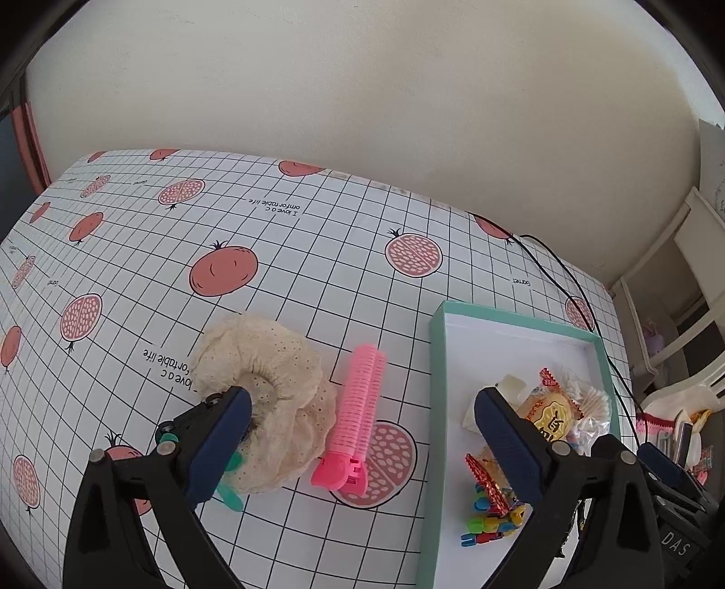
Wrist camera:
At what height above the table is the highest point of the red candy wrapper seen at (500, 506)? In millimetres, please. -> 43 mm
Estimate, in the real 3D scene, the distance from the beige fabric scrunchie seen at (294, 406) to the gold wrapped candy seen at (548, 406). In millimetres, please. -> 170 mm
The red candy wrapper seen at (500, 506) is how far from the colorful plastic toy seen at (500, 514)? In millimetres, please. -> 10 mm
